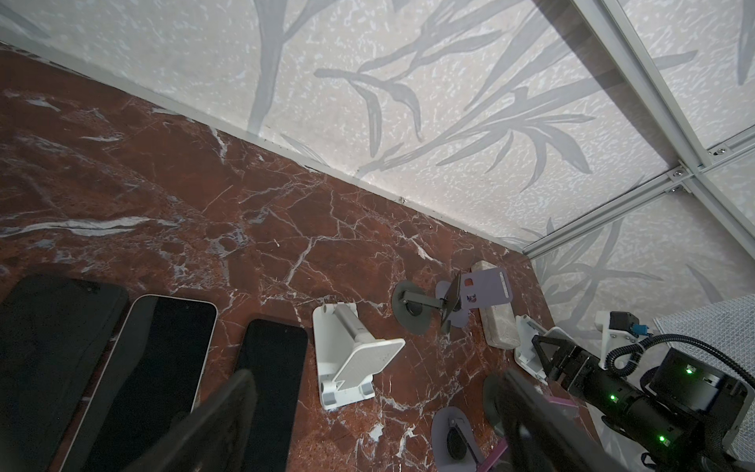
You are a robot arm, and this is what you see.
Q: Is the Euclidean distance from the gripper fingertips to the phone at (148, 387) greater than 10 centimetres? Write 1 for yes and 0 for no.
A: 1
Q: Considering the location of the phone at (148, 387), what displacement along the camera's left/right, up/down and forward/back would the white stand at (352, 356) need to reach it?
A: Left: 17.4 centimetres, down: 1.4 centimetres, back: 2.7 centimetres.
